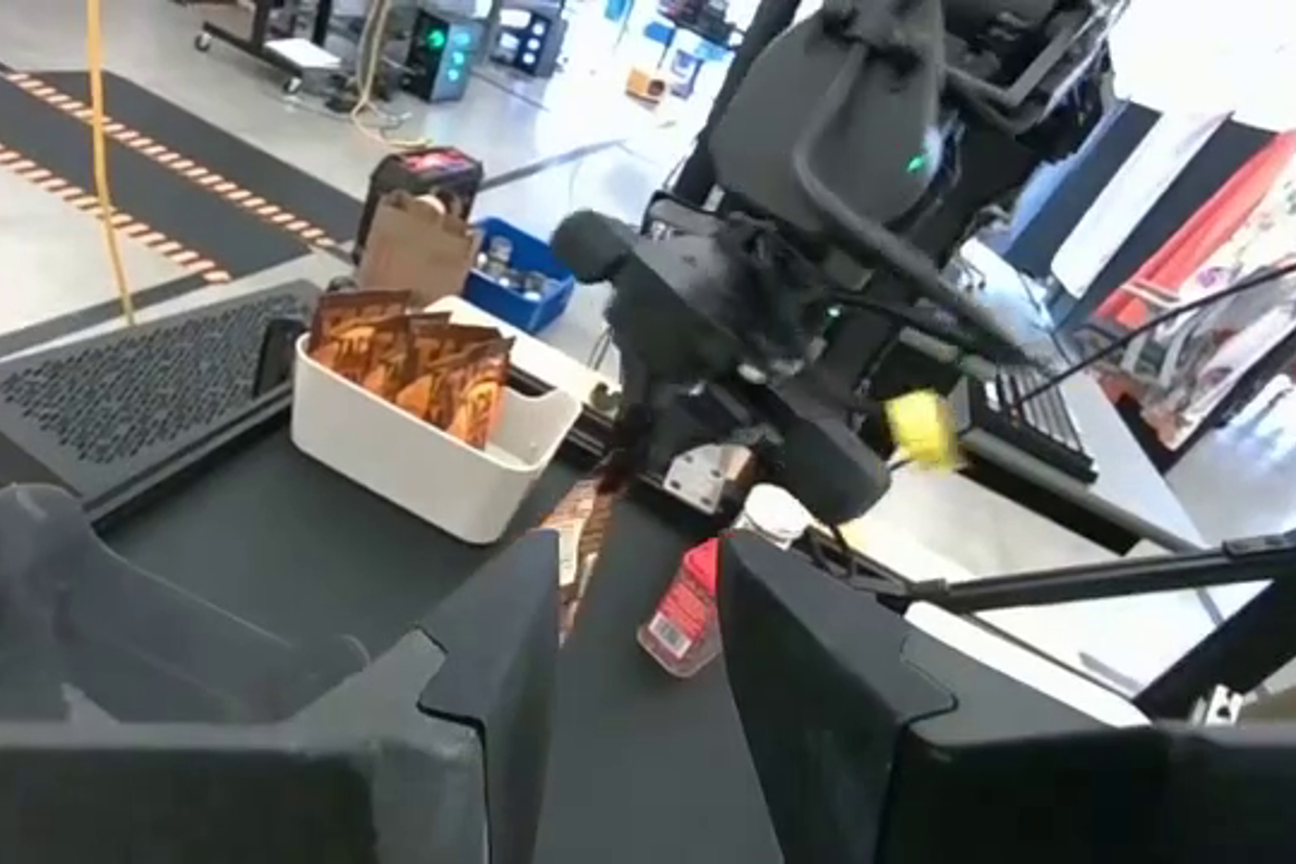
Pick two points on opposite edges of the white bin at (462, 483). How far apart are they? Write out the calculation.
True size ≈ 18.5 cm
Edges: (294, 417), (540, 472)
Apparent size = √((540 − 294)² + (472 − 417)²) = 252 px
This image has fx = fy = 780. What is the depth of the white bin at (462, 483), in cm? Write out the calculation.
Depth = focal length × true size / apparent size = 780 × 18.5 / 252 = 57.3 cm
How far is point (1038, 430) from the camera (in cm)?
97.3
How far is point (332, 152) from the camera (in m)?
3.696
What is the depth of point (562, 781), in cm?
44.3
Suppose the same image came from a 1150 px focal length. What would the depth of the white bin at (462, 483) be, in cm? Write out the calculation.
Depth = focal length × true size / apparent size = 1150 × 18.5 / 252 = 84.4 cm
